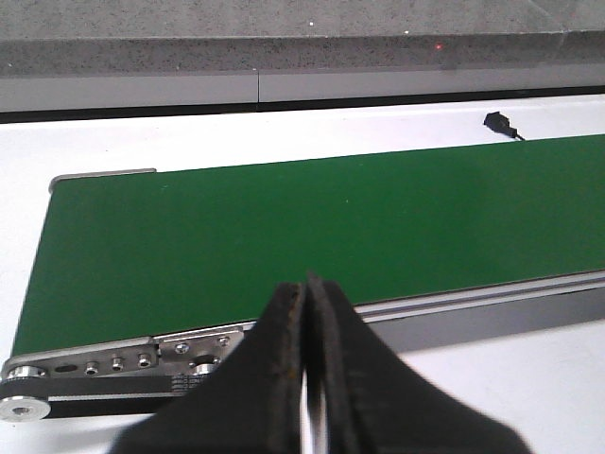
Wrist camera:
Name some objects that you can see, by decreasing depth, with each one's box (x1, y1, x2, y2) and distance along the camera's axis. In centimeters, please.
1. black cable connector: [483, 112, 526, 141]; 57.0 cm
2. green conveyor belt: [13, 135, 605, 355]; 31.4 cm

